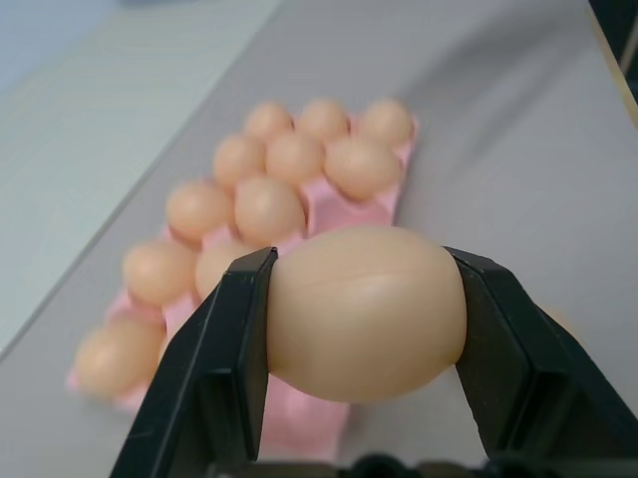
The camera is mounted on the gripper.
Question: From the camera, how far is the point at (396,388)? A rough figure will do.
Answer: 8 centimeters

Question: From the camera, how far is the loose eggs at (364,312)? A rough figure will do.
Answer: 8 centimeters

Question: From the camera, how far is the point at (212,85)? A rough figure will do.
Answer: 43 centimeters

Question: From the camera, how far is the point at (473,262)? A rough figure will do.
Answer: 9 centimeters

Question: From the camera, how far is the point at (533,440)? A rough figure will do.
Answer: 7 centimeters

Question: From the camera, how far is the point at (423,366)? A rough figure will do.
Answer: 8 centimeters

